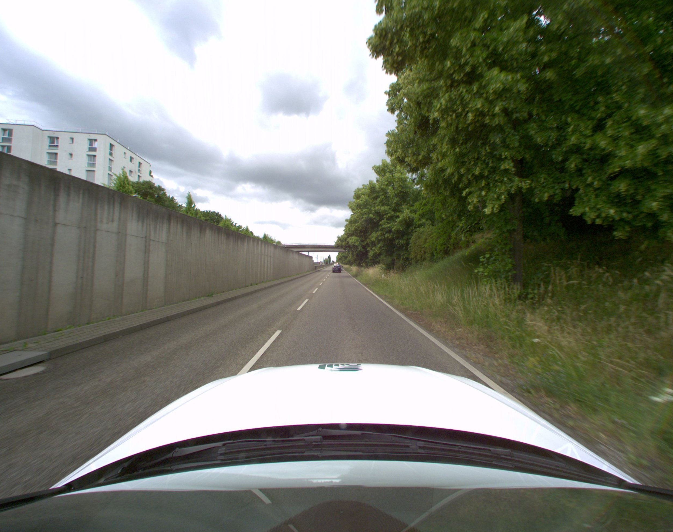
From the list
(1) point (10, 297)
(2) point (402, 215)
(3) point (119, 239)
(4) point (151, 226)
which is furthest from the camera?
(2) point (402, 215)

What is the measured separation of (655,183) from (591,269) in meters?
1.96

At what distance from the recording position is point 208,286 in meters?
11.9

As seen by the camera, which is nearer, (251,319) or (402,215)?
(251,319)

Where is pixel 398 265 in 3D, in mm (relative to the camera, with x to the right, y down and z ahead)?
(5011, -26, 21221)

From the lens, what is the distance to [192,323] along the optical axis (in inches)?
280

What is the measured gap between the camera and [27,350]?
14.6 ft

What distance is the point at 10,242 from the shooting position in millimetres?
4650

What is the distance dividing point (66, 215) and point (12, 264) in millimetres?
1372

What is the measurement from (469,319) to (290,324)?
451cm

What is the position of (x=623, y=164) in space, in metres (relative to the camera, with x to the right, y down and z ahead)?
(4.48, -1.56, 4.09)

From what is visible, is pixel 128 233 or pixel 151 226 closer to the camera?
pixel 128 233

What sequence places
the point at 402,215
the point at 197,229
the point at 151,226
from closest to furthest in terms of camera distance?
the point at 151,226 < the point at 197,229 < the point at 402,215

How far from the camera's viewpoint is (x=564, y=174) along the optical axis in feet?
16.8

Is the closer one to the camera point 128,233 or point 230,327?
point 230,327

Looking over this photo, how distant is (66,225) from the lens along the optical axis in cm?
564

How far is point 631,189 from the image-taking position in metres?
4.33

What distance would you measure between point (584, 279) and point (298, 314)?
7.16 metres

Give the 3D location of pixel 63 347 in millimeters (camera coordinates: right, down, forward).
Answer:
(-4847, 1422, 4640)

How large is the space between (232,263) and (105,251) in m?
7.99

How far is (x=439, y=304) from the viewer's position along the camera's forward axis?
8196 mm

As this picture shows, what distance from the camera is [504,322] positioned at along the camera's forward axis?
5.03 metres

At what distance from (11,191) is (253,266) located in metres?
13.7
